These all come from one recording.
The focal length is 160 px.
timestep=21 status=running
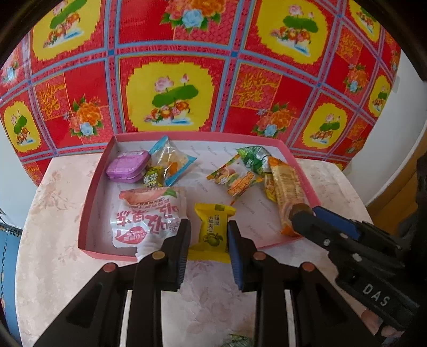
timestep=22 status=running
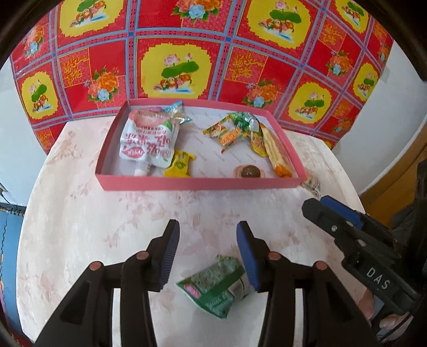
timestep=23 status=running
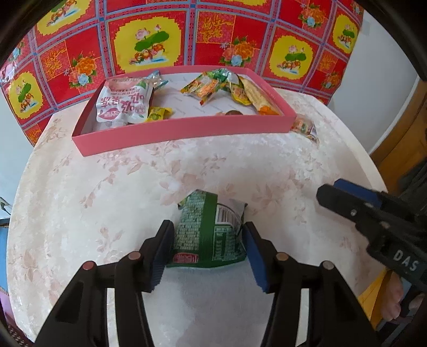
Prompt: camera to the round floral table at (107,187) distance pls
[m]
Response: 0.138 metres

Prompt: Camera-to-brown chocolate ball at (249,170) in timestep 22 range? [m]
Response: 0.215 metres

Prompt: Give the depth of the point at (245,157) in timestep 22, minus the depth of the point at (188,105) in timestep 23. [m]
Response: 0.033 metres

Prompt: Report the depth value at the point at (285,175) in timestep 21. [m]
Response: 0.192 metres

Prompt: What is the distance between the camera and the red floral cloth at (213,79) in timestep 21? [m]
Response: 0.177 metres

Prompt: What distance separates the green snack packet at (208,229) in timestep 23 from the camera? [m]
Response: 0.100 metres

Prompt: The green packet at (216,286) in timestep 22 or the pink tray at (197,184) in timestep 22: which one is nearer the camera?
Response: the green packet

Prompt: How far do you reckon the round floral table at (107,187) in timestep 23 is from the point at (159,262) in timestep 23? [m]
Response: 0.100 metres

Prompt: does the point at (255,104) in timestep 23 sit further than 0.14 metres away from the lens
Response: yes

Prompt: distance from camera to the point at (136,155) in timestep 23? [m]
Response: 0.162 metres

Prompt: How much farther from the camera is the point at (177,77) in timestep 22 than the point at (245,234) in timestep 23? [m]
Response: 0.123 metres

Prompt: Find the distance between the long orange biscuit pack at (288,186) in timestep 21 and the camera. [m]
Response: 0.184 metres

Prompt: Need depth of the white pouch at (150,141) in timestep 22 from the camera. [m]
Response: 0.180 metres

